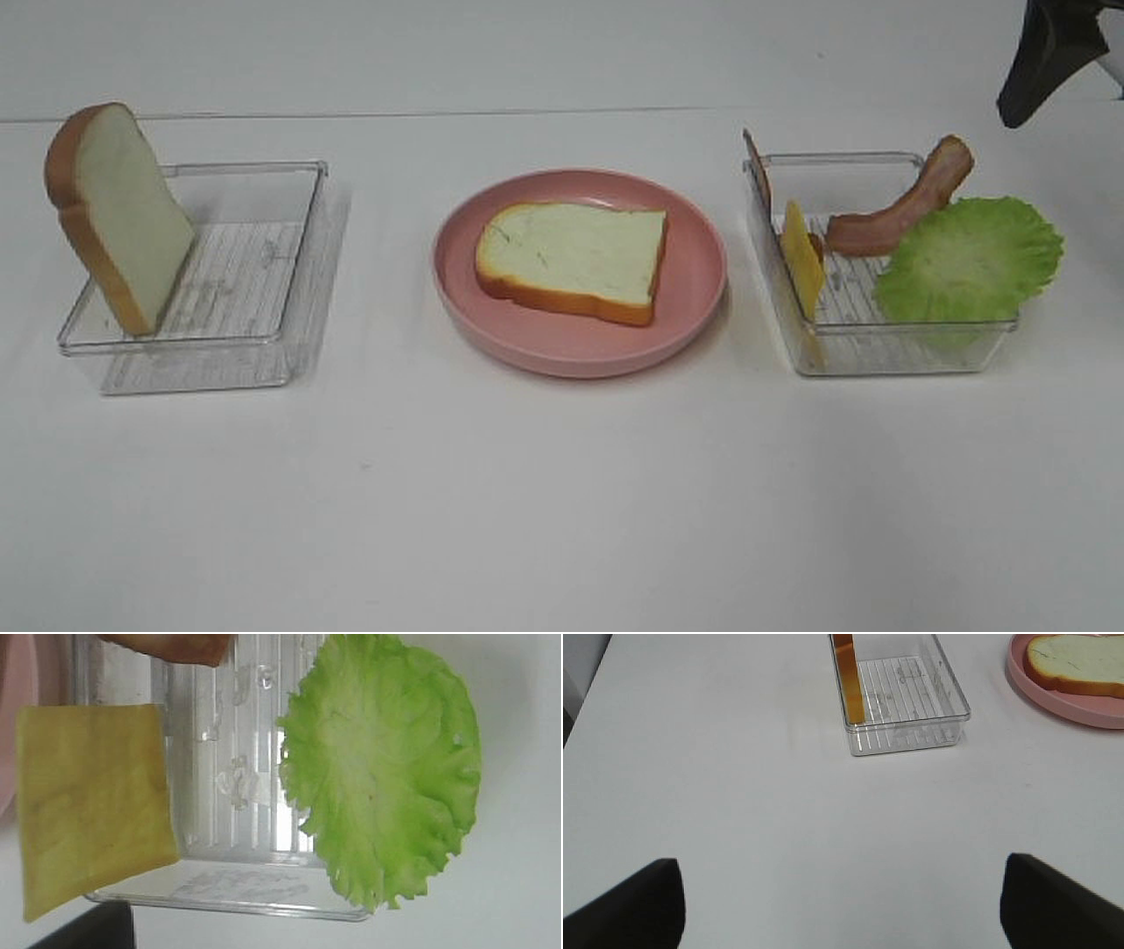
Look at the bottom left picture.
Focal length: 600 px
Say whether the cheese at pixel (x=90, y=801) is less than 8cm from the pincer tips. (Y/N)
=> N
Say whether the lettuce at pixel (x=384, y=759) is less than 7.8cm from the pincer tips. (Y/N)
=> N
